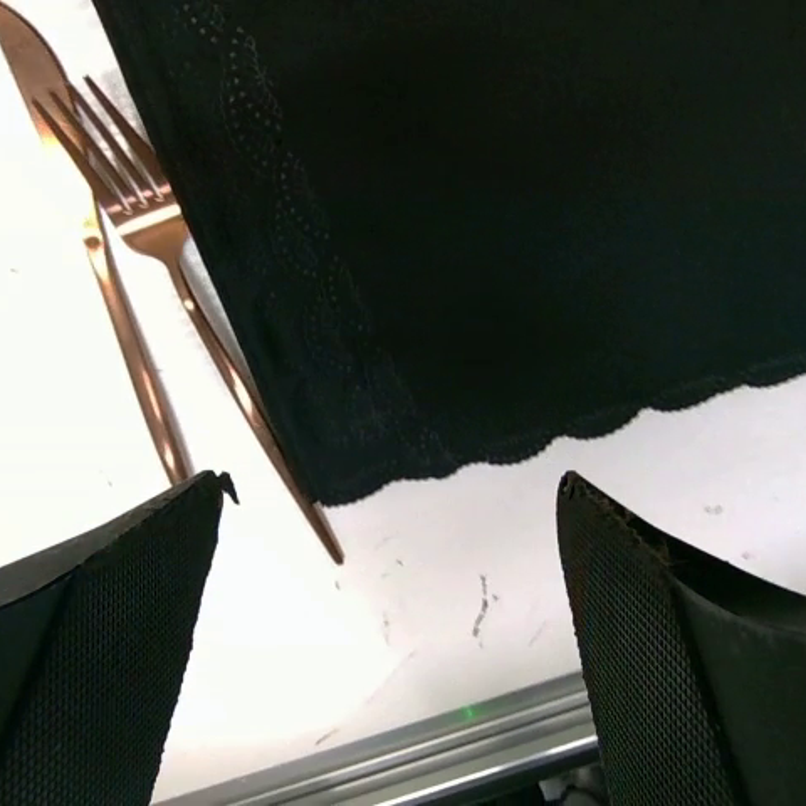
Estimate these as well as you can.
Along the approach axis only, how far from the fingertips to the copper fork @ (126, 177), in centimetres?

11.9 centimetres along the approach axis.

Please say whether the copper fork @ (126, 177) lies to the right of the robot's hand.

No.

